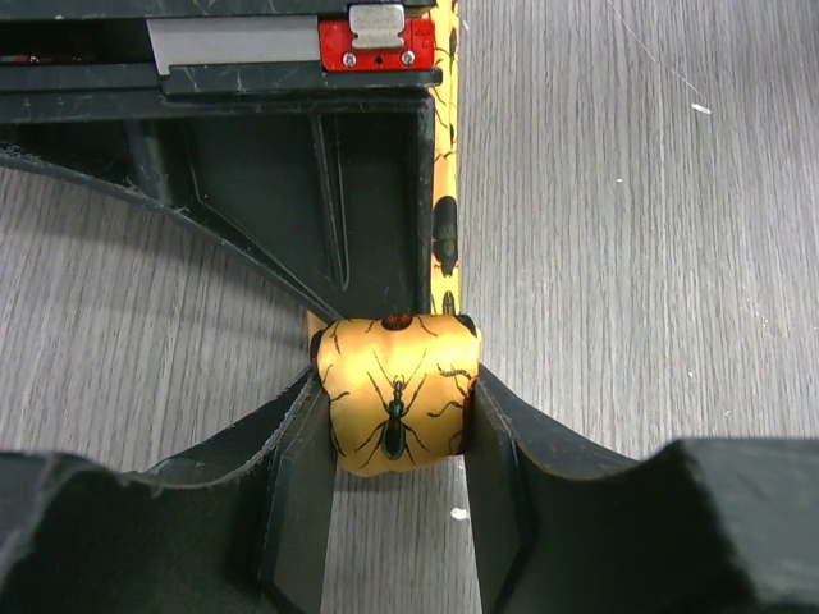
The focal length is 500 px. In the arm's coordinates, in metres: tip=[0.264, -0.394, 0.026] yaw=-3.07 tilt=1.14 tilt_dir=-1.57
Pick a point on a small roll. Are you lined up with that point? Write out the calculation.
Small roll: pixel (399, 374)
Where the gripper would land if it went straight down: (399, 371)
Error right in the picture ≈ -0.004 m
Error up in the picture ≈ -0.006 m
Picture right, in the arm's axes = (cos(yaw), sin(yaw)) = (cos(-3.07), sin(-3.07)) = (-0.997, -0.072)
Picture up, in the arm's axes = (-sin(yaw), cos(yaw)) = (0.072, -0.997)
Move = error right * picture right + error up * picture up = -0.004 * (-0.997, -0.072) + (-0.006) * (0.072, -0.997) = (0.004, 0.006) m
Goal = tip + move = (0.264, -0.394) + (0.004, 0.006) = (0.268, -0.388) m
Distance to move = sqrt(0.004^2 + 0.006^2) = 0.007 m
Lined up (within 0.02 m)? 0.007 < 0.02, so yes
